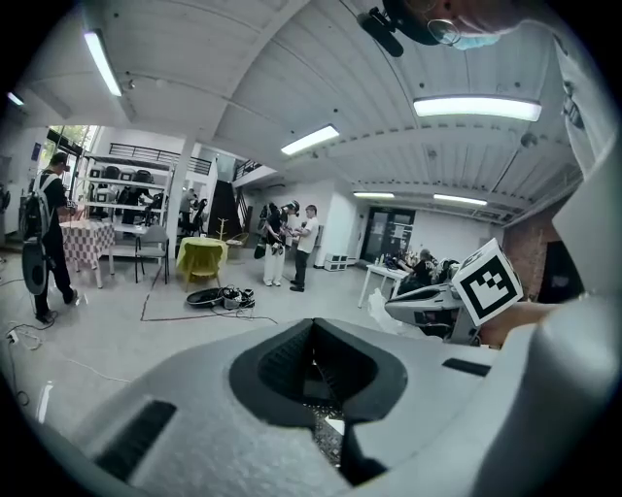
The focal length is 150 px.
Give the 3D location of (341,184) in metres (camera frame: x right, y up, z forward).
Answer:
(0.938, 1.955, 4.307)

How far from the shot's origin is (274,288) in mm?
2495

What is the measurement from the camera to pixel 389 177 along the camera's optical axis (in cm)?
328.7

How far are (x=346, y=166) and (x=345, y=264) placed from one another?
3019 mm

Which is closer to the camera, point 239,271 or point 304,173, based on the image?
point 239,271

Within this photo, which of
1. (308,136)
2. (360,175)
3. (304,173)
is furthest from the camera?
(304,173)

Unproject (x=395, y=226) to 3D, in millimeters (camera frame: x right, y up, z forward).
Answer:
(2993, 756, 4821)

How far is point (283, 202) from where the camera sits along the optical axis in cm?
546.3

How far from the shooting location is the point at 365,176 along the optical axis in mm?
3616

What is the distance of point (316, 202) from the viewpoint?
14.837ft

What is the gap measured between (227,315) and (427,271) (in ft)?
9.659

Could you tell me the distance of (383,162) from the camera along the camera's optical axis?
272.4 centimetres

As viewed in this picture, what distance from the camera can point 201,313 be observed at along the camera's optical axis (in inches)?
53.64

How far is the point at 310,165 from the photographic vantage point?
3650 millimetres

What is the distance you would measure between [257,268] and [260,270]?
0.133 meters

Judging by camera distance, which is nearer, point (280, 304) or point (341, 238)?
point (280, 304)

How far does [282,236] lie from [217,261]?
1.092 meters
